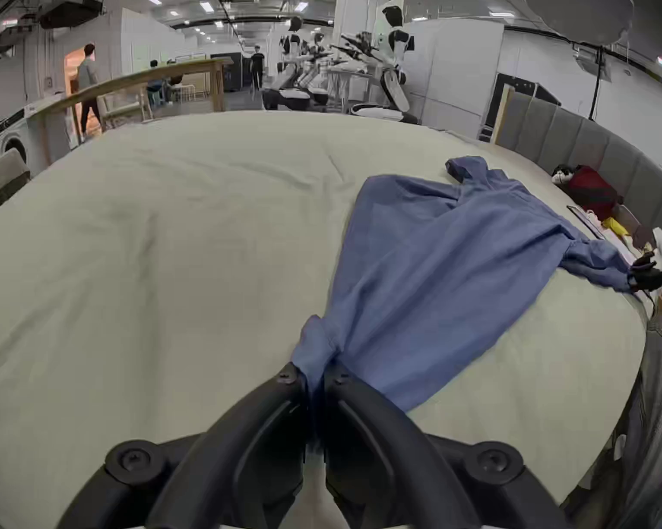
The distance from the camera to the point at (483, 214) is 24cm.
From the camera's viewpoint, the farther of the point at (390, 114) and the point at (467, 284) is the point at (390, 114).
Depth-wise, of the point at (451, 434) and the point at (517, 233), the nearer is the point at (451, 434).
Of the point at (332, 162) and the point at (127, 289), the more distant from the viewpoint is the point at (332, 162).
The distance from the point at (517, 233) to the point at (483, 214) is 6cm.
Measured point to point, the point at (467, 284) and the point at (451, 434) are 12cm apart.
